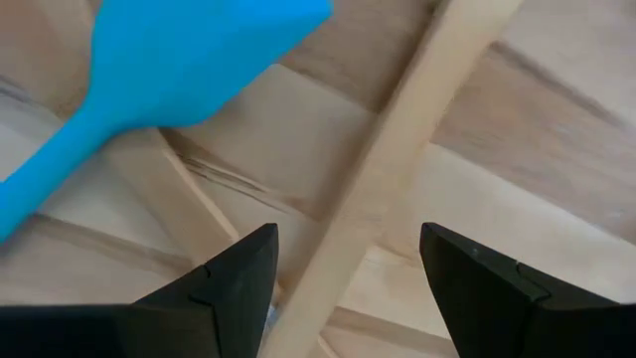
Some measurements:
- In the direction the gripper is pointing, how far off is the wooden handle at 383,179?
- Looks like 3.0 cm.
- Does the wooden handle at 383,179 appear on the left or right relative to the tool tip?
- My answer: right.
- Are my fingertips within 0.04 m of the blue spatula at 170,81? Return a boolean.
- False
